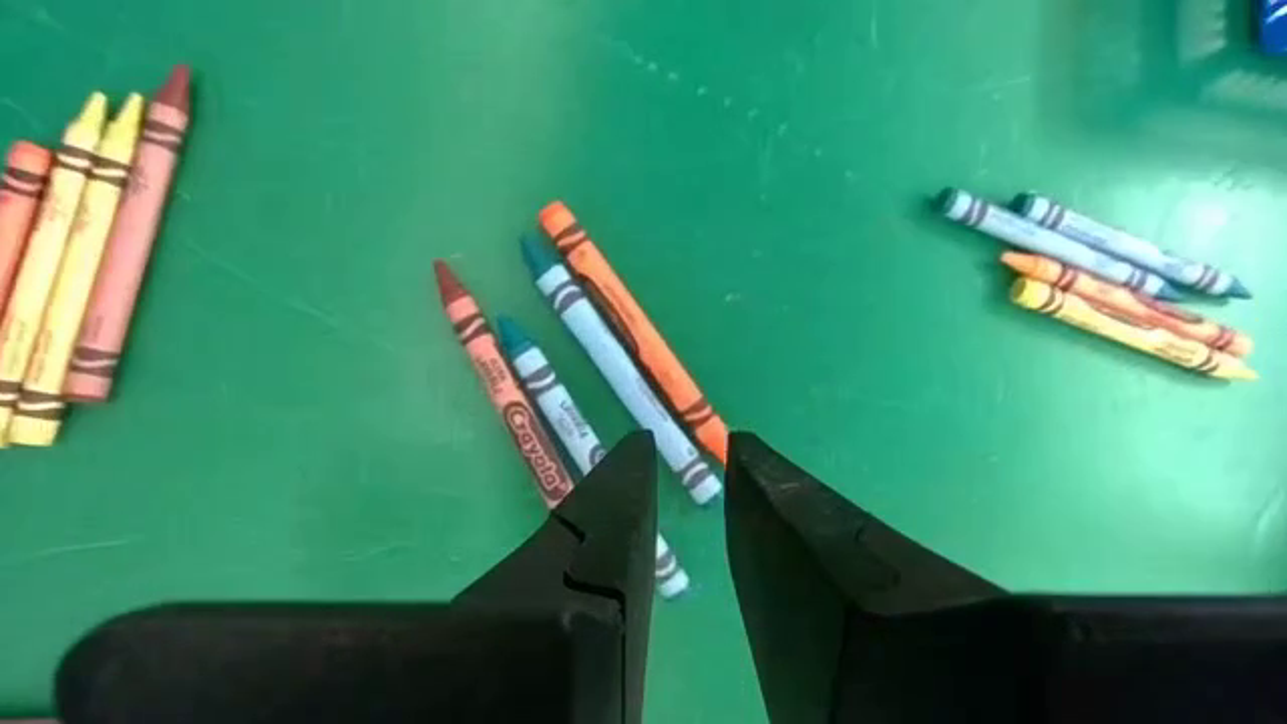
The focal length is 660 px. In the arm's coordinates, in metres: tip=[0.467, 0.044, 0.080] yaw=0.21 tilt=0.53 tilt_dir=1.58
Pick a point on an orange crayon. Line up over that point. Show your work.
Orange crayon: pixel (1129, 302)
Spot straight below the gripper: (642, 465)
Gap right in the image ≈ 0.159 m
Gap up in the image ≈ 0.052 m
Image right, in the arm's axes = (cos(yaw), sin(yaw)) = (cos(0.21), sin(0.21)) = (0.978, 0.208)
Image up, in the arm's axes = (-sin(yaw), cos(yaw)) = (-0.208, 0.978)
Move = gap right × image right + gap up × image up = 0.159 × (0.978, 0.208) + 0.052 × (-0.208, 0.978) = (0.145, 0.084) m
Target = tip + move = (0.467, 0.044) + (0.145, 0.084) = (0.612, 0.128) m
Length of the move = √(0.145² + 0.084²) = 0.168 m
Lined up already (within 0.02 m)? 0.168 ≥ 0.02, so no
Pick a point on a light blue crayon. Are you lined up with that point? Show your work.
Light blue crayon: pixel (968, 210)
Spot straight below the gripper: (642, 465)
Gap right in the image ≈ 0.103 m
Gap up in the image ≈ 0.079 m
Image right, in the arm's axes = (cos(yaw), sin(yaw)) = (cos(0.21), sin(0.21)) = (0.978, 0.208)
Image up, in the arm's axes = (-sin(yaw), cos(yaw)) = (-0.208, 0.978)
Move = gap right × image right + gap up × image up = 0.103 × (0.978, 0.208) + 0.079 × (-0.208, 0.978) = (0.084, 0.099) m
Target = tip + move = (0.467, 0.044) + (0.084, 0.099) = (0.551, 0.143) m
Length of the move = √(0.084² + 0.099²) = 0.130 m
Lined up (within 0.02 m)? 0.130 ≥ 0.02, so no
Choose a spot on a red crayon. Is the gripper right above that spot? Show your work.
Red crayon: pixel (109, 310)
Spot straight below the gripper: (642, 465)
Gap right in the image ≈ -0.136 m
Gap up in the image ≈ 0.037 m
Image right, in the arm's axes = (cos(yaw), sin(yaw)) = (cos(0.21), sin(0.21)) = (0.978, 0.208)
Image up, in the arm's axes = (-sin(yaw), cos(yaw)) = (-0.208, 0.978)
Move = gap right × image right + gap up × image up = -0.136 × (0.978, 0.208) + 0.037 × (-0.208, 0.978) = (-0.141, 0.008) m
Target = tip + move = (0.467, 0.044) + (-0.141, 0.008) = (0.326, 0.052) m
Length of the move = √((-0.141)² + 0.008²) = 0.141 m
Lined up (within 0.02 m)? 0.141 ≥ 0.02, so no
